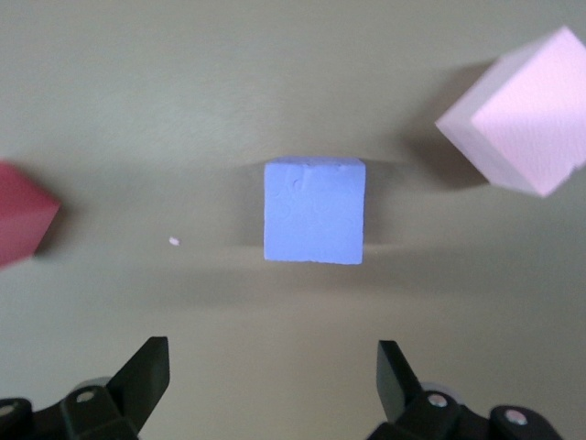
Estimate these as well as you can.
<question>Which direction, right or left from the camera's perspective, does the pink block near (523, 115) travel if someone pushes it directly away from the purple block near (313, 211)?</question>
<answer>Right.</answer>
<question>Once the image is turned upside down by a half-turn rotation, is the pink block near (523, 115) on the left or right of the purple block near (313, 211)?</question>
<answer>Left.</answer>
